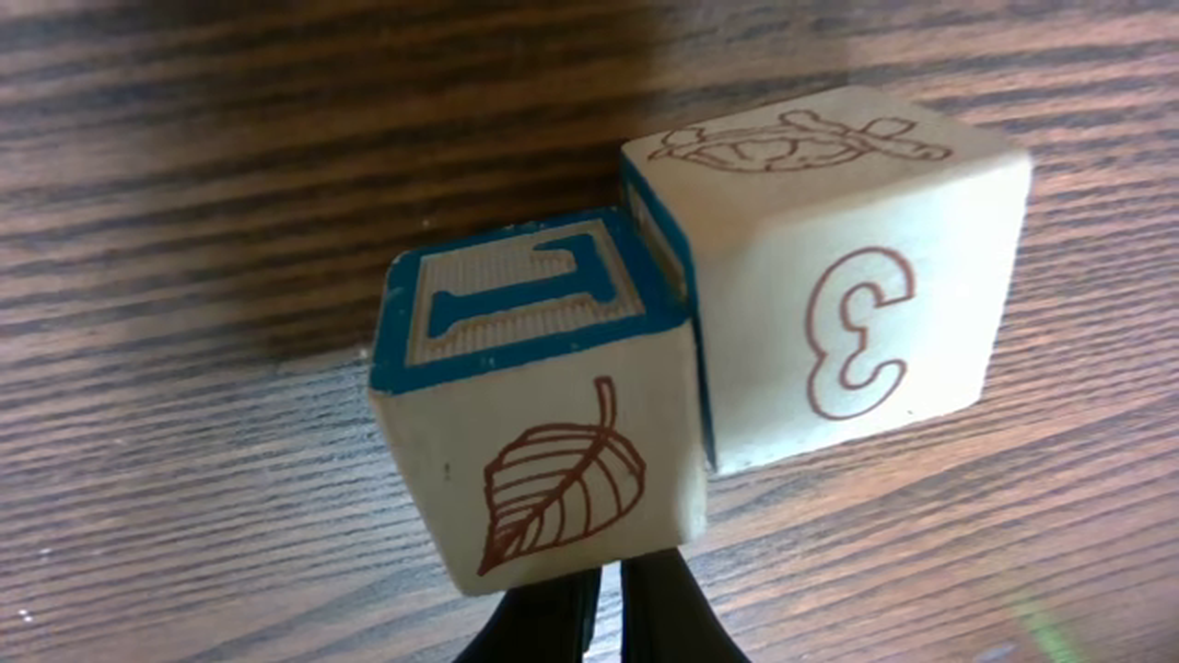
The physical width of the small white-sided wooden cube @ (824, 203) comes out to 3 centimeters.
